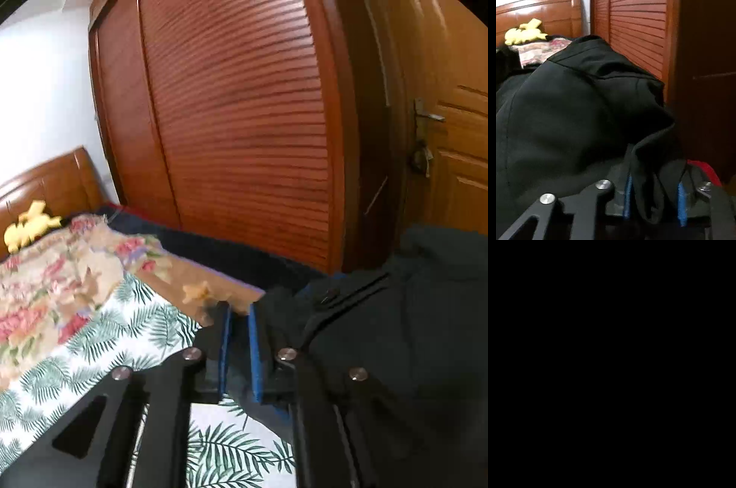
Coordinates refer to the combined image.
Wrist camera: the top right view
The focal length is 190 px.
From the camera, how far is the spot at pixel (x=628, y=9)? 68 centimetres
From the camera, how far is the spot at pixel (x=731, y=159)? 78 centimetres
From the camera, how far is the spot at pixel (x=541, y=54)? 137 centimetres
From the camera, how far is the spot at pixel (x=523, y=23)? 162 centimetres
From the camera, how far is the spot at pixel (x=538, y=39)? 160 centimetres
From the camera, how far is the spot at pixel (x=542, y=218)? 6 centimetres
